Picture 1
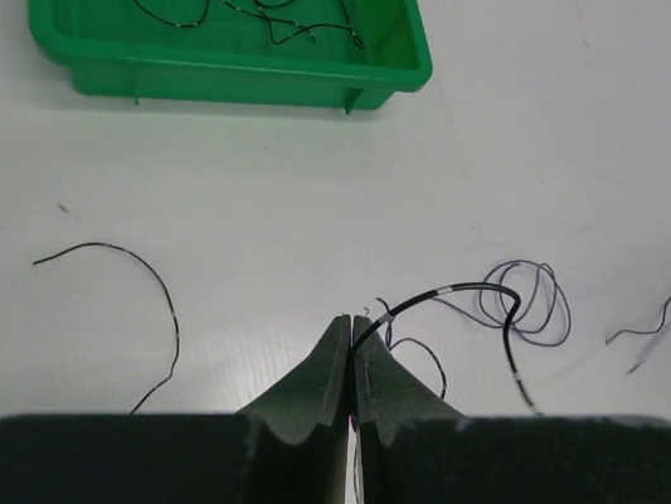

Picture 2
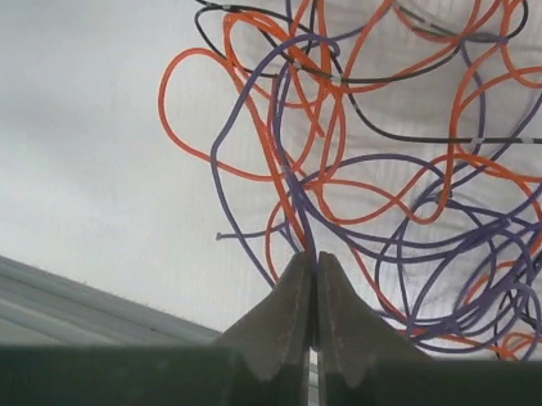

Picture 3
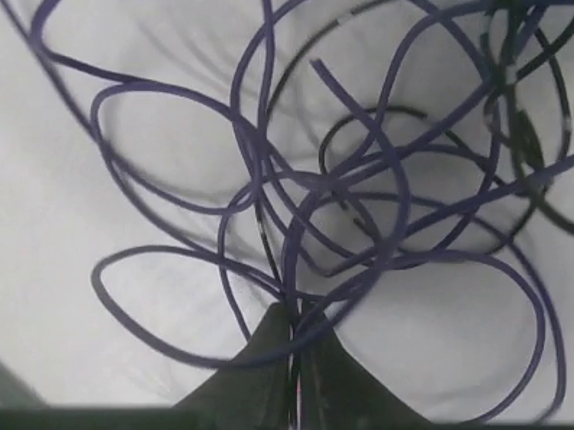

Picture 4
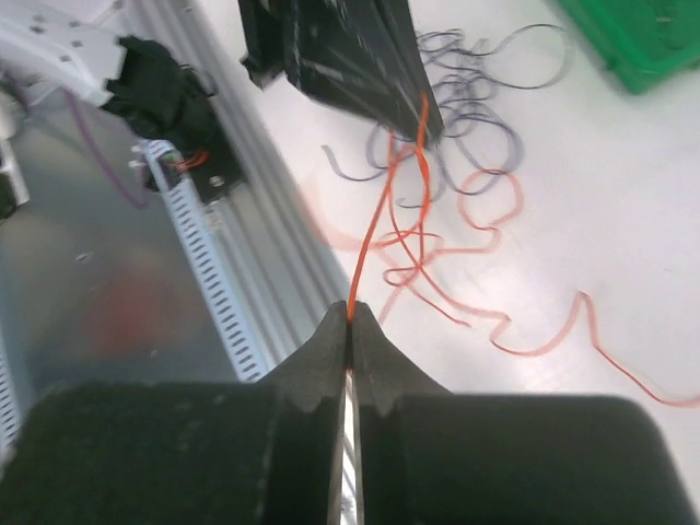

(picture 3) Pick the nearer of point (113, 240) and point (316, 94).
Point (316, 94)

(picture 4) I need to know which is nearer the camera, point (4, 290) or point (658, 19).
Point (658, 19)

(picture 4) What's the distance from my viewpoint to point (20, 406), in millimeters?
578 mm

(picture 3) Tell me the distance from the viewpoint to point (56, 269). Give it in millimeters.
181 mm

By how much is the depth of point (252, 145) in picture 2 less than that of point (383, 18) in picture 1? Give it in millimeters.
146 mm

